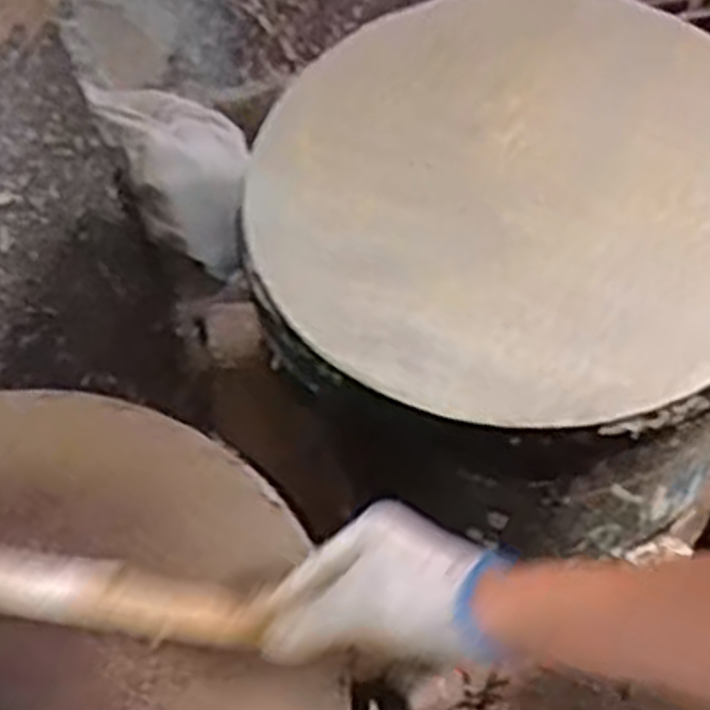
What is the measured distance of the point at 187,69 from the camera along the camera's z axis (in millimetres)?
1022

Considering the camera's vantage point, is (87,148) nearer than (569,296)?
No

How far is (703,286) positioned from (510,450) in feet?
0.507

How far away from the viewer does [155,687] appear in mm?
557

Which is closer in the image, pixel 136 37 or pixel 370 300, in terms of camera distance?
pixel 370 300

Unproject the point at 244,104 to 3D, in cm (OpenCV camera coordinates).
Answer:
(-9.9, -22.5, 104.8)

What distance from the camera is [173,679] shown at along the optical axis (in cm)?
56.0

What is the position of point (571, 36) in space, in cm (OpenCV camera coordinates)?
(14.2, -20.5, 72.9)

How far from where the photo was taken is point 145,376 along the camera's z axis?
1095 millimetres

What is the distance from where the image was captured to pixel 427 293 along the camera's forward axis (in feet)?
2.198

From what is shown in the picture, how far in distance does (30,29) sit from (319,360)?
39.9 centimetres

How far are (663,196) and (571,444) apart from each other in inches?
6.74

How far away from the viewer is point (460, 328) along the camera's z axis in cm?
65.9

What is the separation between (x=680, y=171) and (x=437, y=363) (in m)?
0.202

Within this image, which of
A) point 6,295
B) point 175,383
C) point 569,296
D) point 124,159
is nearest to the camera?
point 569,296

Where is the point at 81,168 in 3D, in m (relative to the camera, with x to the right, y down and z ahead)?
(-0.229, -0.155, 0.980)

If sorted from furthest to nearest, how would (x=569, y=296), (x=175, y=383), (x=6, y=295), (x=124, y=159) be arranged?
(x=175, y=383) > (x=124, y=159) > (x=6, y=295) > (x=569, y=296)

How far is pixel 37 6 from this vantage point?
2.942ft

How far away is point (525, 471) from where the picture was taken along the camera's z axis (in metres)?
0.684

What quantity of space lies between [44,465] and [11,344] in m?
0.319

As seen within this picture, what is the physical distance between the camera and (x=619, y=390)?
0.636 metres

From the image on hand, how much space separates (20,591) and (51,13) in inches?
21.27
